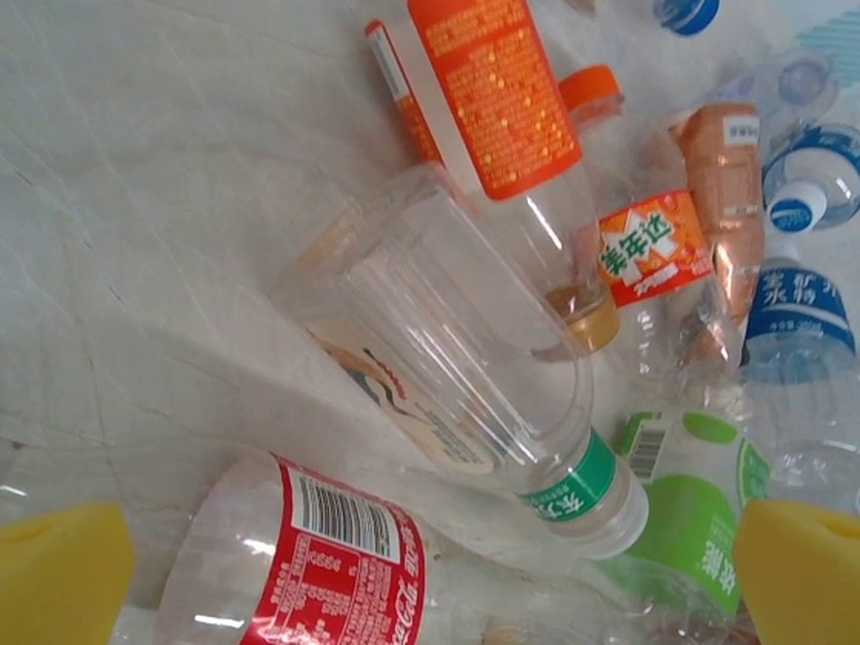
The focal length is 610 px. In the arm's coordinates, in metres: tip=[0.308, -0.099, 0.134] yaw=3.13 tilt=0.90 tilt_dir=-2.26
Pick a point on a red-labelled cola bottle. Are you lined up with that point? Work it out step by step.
Red-labelled cola bottle: at (328, 581)
Spot straight below the gripper: (244, 495)
Gap right in the image ≈ 0.013 m
Gap up in the image ≈ -0.019 m
Image right, in the arm's axes = (cos(yaw), sin(yaw)) = (cos(3.13), sin(3.13)) = (-1.000, 0.012)
Image up, in the arm's axes = (-sin(yaw), cos(yaw)) = (-0.012, -1.000)
Move = gap right * image right + gap up * image up = 0.013 * (-1.000, 0.012) + (-0.019) * (-0.012, -1.000) = (-0.013, 0.019) m
New position = tip + move = (0.308, -0.099) + (-0.013, 0.019) = (0.295, -0.080) m
Distance to move = sqrt((-0.013)^2 + 0.019^2) = 0.023 m
Lined up (within 0.02 m)? 0.023 >= 0.02, so no
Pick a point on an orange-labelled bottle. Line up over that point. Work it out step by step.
Orange-labelled bottle: at (490, 80)
Spot straight below the gripper: (244, 495)
Gap right in the image ≈ 0.069 m
Gap up in the image ≈ 0.129 m
Image right, in the arm's axes = (cos(yaw), sin(yaw)) = (cos(3.13), sin(3.13)) = (-1.000, 0.012)
Image up, in the arm's axes = (-sin(yaw), cos(yaw)) = (-0.012, -1.000)
Move = gap right * image right + gap up * image up = 0.069 * (-1.000, 0.012) + 0.129 * (-0.012, -1.000) = (-0.071, -0.128) m
New position = tip + move = (0.308, -0.099) + (-0.071, -0.128) = (0.237, -0.227) m
Distance to move = sqrt((-0.071)^2 + (-0.128)^2) = 0.146 m
Lined up before the move (within 0.02 m)? 0.146 >= 0.02, so no
